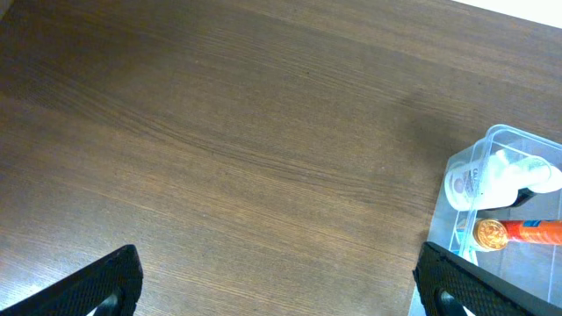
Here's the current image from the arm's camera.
How much reach is still needed along the approach axis to get level with the orange tube at (536, 232) (centimetres)?

Close to 19.1 centimetres.

tool tip to the gold-lidded jar at (490, 232), distance please
Answer in centimetres.

Estimated at 38.8 centimetres.

How far must the fingertips go to be at the container at (507, 167) (centimetres)?

I'd put it at 35.3 centimetres.

